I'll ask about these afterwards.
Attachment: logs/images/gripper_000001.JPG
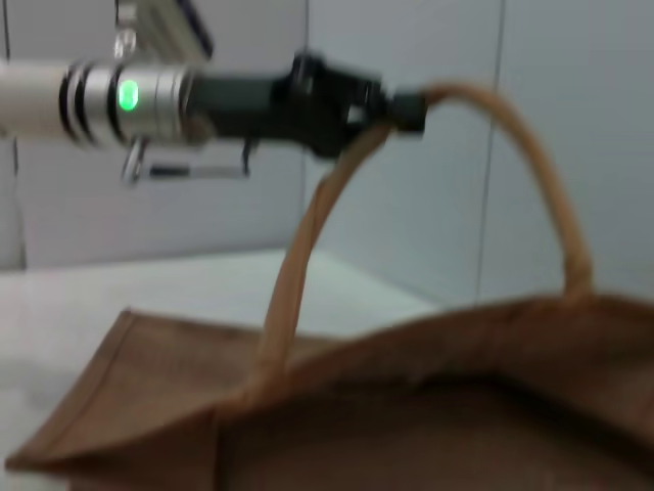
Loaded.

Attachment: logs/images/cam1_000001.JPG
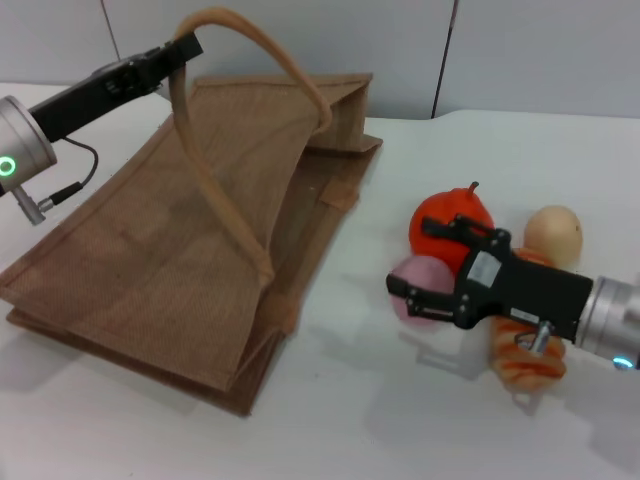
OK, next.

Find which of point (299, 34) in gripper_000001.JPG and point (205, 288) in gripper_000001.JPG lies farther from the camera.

Point (299, 34) in gripper_000001.JPG

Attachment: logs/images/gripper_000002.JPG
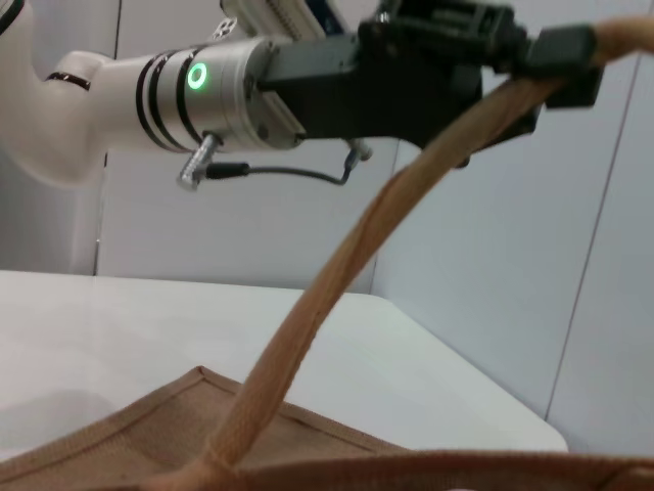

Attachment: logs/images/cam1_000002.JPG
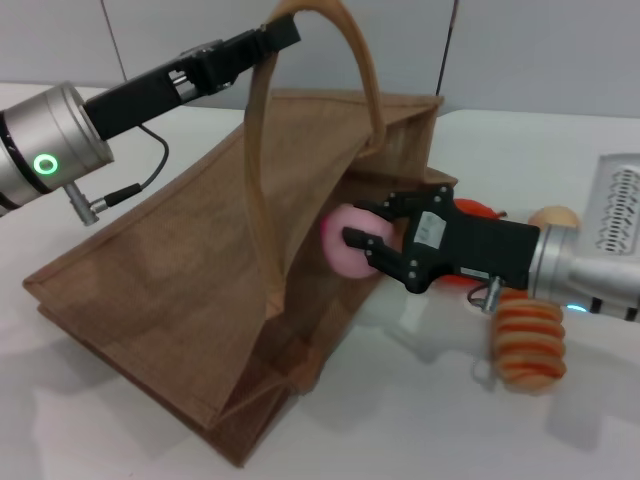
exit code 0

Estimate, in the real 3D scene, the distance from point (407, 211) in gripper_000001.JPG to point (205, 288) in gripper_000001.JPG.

23.5 centimeters

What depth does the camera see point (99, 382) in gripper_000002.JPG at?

46.2 centimeters

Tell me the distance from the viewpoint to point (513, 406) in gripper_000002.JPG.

54.1 centimeters

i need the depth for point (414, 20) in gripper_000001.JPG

63.6 centimeters

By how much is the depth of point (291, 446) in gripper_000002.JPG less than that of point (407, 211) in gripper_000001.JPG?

27.4 centimeters

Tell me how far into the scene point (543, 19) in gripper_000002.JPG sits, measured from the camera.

55.7 centimeters

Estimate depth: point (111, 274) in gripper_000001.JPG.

71.7 centimeters

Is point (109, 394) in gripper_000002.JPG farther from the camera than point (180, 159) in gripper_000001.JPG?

No

